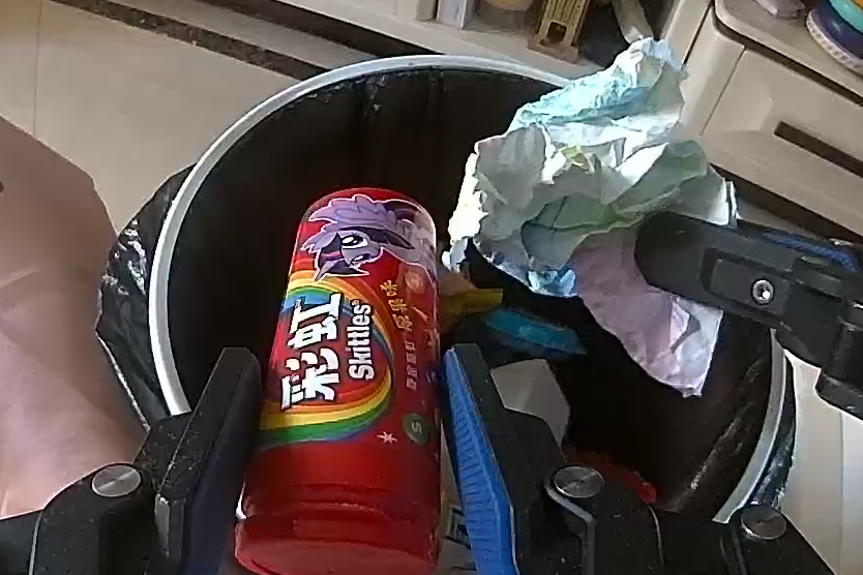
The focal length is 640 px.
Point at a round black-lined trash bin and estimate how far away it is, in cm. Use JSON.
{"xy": [194, 285], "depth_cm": 19.1}
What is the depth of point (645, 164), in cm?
13.1
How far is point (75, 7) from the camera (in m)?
1.181
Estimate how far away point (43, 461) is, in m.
0.153
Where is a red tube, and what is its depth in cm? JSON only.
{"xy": [343, 472], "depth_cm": 9.6}
